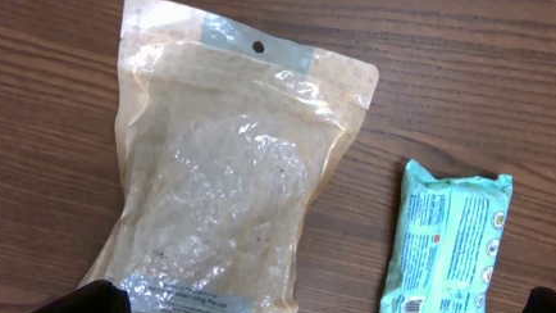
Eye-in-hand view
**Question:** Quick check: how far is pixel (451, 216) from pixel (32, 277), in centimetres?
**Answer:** 27.8 cm.

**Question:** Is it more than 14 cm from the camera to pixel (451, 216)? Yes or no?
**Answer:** Yes.

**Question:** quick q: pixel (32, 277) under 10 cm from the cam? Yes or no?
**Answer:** No.

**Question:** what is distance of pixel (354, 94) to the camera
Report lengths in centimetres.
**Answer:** 26.0 cm.

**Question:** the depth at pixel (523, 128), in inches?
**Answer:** 11.4 in.

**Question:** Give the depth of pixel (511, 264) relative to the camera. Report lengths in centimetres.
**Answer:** 29.7 cm.

